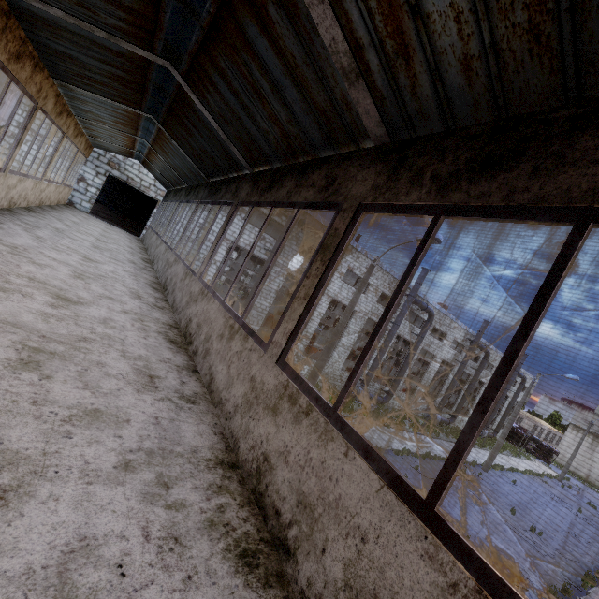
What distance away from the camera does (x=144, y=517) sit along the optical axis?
1.59 metres

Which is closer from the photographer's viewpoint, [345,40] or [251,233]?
[345,40]

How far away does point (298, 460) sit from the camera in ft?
6.36

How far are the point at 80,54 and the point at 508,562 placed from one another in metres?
21.3

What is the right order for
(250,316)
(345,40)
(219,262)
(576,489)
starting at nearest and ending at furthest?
(345,40) < (219,262) < (250,316) < (576,489)

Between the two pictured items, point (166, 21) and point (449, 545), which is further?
point (166, 21)

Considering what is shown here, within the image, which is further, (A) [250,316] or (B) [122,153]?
(A) [250,316]

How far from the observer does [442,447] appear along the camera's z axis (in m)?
25.5

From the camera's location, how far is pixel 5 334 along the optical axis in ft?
8.11

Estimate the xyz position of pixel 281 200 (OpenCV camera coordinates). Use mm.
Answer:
(-230, -1243, 3770)

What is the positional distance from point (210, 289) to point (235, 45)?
293 cm

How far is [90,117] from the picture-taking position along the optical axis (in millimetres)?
8398

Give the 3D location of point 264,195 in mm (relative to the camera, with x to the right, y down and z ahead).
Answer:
(-505, -1501, 4309)

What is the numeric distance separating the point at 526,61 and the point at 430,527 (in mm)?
2251

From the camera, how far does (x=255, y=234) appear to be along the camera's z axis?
740 inches

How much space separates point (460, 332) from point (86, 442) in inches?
1459

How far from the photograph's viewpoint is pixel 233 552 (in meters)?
1.65

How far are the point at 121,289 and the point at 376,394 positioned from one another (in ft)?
91.3

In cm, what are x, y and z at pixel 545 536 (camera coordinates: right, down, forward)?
(1468, 1417, 1789)

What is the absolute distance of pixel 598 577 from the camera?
15836 millimetres

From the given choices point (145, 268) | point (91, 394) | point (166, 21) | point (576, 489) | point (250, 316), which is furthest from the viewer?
point (576, 489)

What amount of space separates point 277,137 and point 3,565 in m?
4.10

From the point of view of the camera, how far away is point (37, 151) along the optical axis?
7297 millimetres
